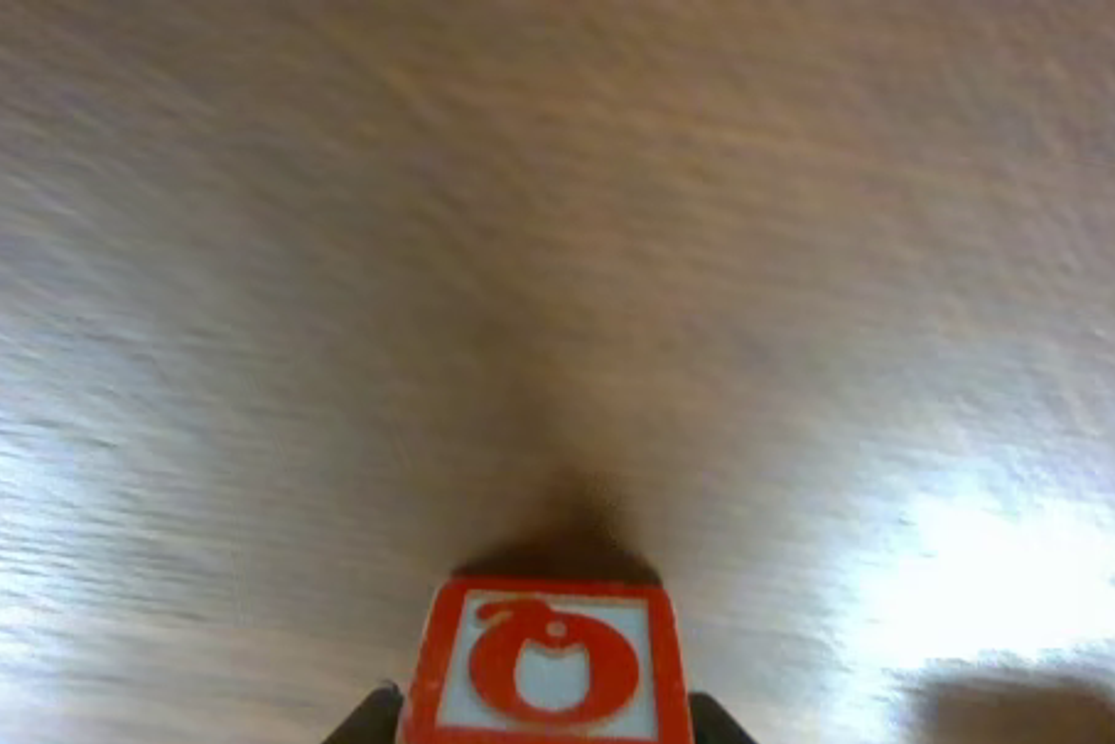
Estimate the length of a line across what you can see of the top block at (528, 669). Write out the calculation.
True size ≈ 2.8 cm
Edge pixels: (418, 664), (680, 678)
Apparent size = √((680 − 418)² + (678 − 664)²) = 262 px
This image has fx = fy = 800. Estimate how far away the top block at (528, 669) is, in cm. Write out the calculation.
Depth = focal length × true size / apparent size = 800 × 2.8 / 262 = 8.5 cm
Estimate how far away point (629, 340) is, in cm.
8.8
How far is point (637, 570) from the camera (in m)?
0.101
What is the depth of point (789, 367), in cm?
8.9
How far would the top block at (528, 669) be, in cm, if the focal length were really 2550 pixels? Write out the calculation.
Depth = focal length × true size / apparent size = 2550 × 2.8 / 262 = 27.3 cm
